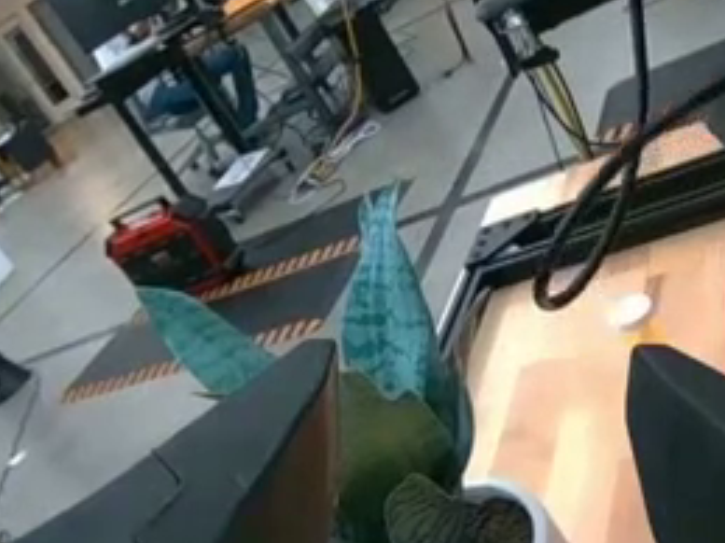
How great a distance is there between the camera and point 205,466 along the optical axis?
0.07 metres

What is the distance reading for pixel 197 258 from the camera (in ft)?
12.40

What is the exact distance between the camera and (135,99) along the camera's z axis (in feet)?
14.75

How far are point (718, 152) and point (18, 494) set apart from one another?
2.92 meters

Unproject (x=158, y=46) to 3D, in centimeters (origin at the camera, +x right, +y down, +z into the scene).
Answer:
(-91.0, -101.2, 405.9)

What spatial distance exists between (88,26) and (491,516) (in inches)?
161.24

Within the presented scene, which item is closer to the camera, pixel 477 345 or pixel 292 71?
pixel 477 345

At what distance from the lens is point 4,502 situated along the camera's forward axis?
3.11 meters

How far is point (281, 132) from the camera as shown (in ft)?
14.96

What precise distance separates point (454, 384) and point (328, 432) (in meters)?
0.30

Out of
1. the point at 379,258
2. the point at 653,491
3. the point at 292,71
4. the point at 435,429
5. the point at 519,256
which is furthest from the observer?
the point at 292,71

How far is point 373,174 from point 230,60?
1.05 metres

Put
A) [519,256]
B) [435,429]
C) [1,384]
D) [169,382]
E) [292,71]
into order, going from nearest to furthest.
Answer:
[435,429], [519,256], [169,382], [1,384], [292,71]

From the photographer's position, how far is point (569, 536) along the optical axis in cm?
48.4

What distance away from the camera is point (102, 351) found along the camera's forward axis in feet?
12.61

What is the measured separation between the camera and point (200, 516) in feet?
0.22

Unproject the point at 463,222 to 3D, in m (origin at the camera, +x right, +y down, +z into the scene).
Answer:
(0.336, -0.164, 2.981)

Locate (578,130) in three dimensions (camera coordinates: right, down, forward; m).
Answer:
(0.297, -0.195, 1.226)

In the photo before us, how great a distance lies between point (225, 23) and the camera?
163.38 inches

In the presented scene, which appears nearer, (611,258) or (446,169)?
(611,258)

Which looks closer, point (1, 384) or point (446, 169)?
point (446, 169)

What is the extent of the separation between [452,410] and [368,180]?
11.377ft

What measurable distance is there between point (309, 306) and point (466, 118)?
1225 mm
